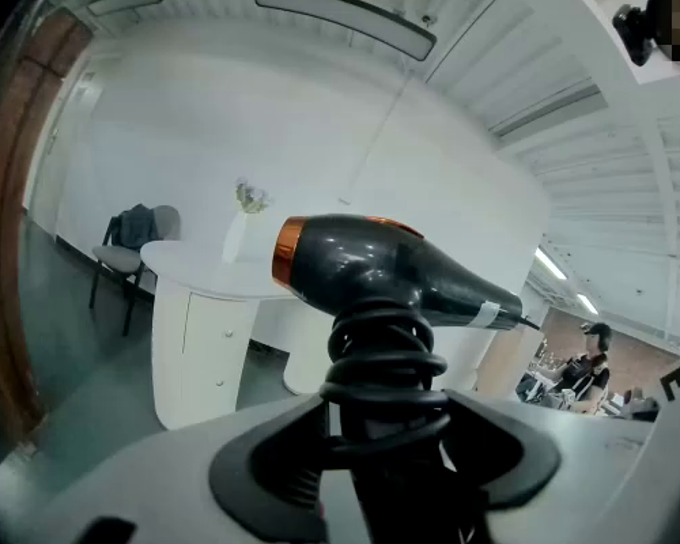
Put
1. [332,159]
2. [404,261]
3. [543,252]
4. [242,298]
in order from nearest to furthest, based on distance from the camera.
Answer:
1. [404,261]
2. [242,298]
3. [332,159]
4. [543,252]

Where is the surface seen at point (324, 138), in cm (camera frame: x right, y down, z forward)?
(-13.8, -96.8, 138.8)

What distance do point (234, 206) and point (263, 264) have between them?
0.647 metres

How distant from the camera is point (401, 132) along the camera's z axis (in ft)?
4.630

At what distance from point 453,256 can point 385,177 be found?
84.8 centimetres

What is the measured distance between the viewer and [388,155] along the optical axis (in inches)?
56.31

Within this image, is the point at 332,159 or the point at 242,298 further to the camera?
the point at 332,159

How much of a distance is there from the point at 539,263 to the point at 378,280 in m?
4.939

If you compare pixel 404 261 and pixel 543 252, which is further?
pixel 543 252

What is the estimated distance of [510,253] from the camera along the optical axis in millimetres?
1602

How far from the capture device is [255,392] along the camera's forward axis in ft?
3.727

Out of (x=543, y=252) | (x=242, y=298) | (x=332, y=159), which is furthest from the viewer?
(x=543, y=252)

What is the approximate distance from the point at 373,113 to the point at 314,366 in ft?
6.128

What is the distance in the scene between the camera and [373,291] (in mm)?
122

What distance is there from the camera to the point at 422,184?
1471 mm

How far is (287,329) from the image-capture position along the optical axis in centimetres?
153.3

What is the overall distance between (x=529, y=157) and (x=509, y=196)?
1.633ft

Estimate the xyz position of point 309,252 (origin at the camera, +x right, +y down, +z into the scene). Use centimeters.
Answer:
(-2.0, -1.3, 13.3)

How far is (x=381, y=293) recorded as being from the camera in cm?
12.1

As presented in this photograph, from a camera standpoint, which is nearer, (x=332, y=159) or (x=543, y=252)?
(x=332, y=159)

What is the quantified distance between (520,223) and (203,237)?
109.42 inches

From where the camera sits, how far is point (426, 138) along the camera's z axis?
1425mm

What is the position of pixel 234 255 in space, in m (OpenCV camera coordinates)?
(-0.445, -0.077, 0.849)
